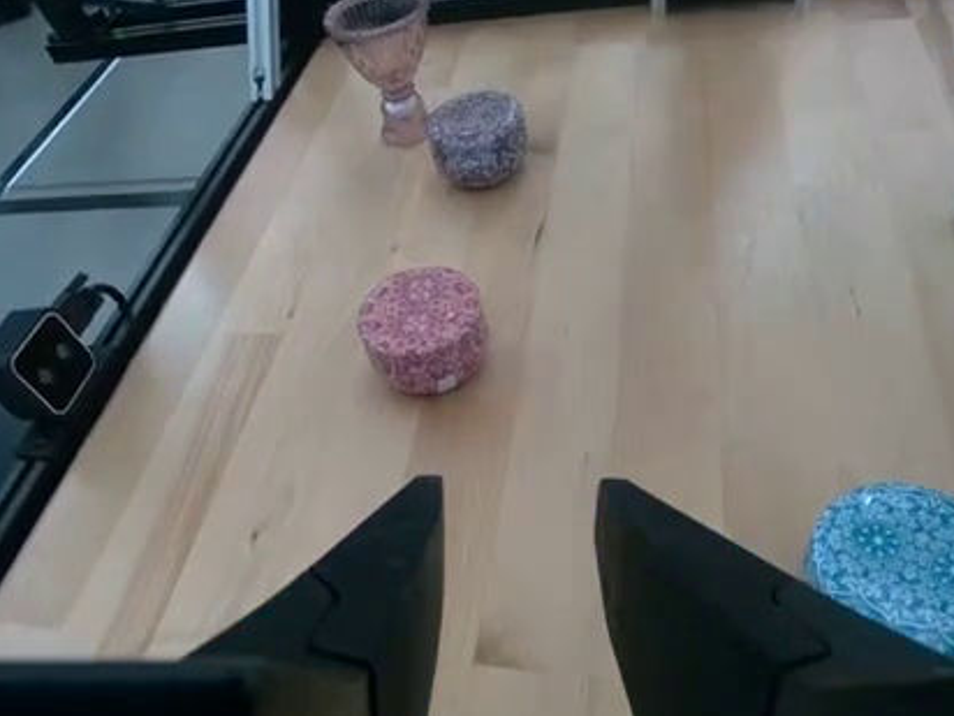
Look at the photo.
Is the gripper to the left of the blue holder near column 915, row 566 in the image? yep
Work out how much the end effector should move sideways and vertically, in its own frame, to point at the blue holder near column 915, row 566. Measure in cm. right: 14.0 cm and down: 8.6 cm
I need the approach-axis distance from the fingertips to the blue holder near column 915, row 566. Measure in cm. 11.2 cm
